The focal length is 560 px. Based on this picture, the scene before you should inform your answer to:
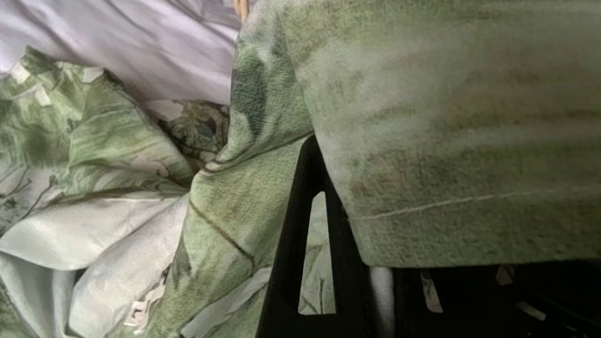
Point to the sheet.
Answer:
(38,232)

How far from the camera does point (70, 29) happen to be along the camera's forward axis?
19.58 inches

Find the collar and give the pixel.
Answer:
(532, 76)

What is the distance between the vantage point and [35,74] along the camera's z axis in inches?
17.14

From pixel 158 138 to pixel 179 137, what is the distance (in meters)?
0.03

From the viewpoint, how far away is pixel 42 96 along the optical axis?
436mm

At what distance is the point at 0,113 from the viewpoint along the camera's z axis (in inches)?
16.60

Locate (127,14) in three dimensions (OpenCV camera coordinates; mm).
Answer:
(-162, -145, 530)

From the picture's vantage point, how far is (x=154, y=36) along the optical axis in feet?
1.73

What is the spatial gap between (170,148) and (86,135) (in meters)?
0.07

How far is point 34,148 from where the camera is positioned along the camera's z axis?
42.0cm

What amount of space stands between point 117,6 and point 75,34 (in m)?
0.05

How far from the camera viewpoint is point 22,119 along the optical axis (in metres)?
0.43

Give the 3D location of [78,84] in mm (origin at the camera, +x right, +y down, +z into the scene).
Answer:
(-168, -63, 426)

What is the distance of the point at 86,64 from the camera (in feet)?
1.61

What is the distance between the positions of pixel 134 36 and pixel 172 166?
176 mm
